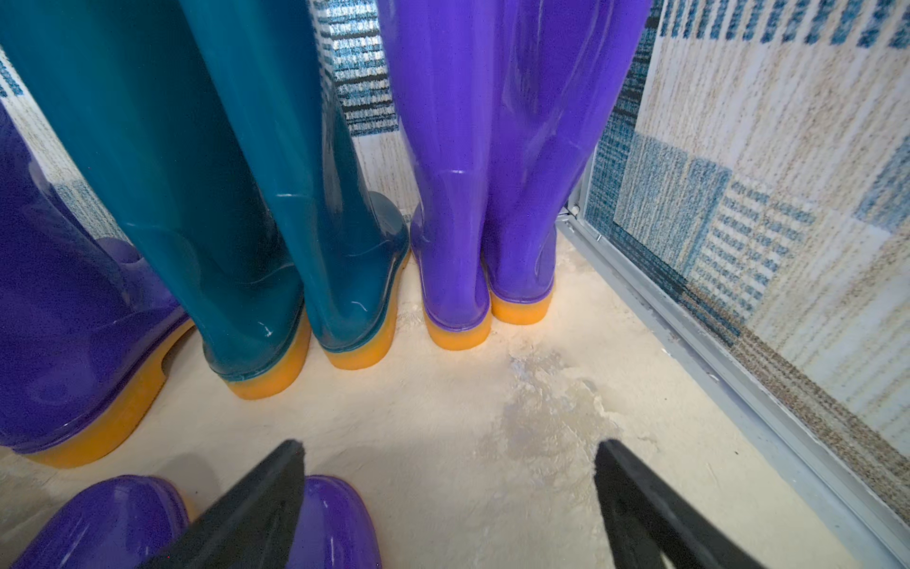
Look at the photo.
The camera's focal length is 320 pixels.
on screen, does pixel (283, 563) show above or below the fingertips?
below

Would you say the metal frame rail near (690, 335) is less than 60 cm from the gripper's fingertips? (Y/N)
Y

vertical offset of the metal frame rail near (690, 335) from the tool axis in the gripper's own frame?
8.6 cm down

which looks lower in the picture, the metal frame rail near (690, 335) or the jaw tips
the jaw tips

